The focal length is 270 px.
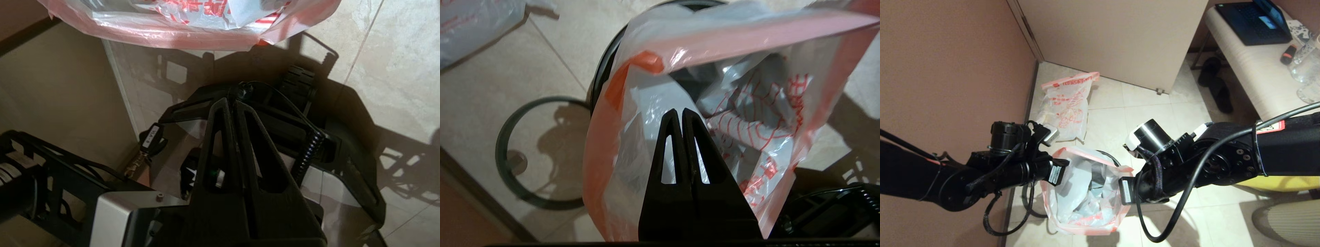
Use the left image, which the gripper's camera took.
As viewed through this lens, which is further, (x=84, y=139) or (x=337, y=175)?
(x=84, y=139)

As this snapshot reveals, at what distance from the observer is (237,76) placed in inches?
25.40

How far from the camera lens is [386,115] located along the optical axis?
54.4cm

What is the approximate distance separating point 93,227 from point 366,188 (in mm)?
426

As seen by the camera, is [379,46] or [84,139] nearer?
[379,46]

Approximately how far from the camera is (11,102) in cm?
58.1

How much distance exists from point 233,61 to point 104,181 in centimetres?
37.5

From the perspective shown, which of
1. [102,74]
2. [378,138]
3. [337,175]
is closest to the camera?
[337,175]

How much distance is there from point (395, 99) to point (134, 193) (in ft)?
1.609

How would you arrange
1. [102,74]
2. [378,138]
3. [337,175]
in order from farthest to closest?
[102,74] > [378,138] > [337,175]

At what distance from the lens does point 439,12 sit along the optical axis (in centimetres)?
39.5

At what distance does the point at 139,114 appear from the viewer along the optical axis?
3.146 feet

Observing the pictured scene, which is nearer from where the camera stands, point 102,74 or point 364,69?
point 364,69

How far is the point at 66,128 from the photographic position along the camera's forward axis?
755 millimetres

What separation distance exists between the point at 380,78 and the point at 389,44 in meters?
0.066

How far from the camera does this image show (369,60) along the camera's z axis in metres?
0.487

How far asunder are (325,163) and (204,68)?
0.388 m

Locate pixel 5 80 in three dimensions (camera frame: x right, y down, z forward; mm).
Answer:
(-455, -92, 554)

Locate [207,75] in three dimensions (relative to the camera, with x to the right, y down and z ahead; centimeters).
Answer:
(-3.3, -12.2, 68.7)

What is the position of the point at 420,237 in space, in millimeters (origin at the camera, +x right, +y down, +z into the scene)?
(531, 302, 727)

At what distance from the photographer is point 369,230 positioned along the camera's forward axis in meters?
0.458

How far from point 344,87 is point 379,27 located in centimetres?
13.4

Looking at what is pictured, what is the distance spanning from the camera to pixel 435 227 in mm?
683
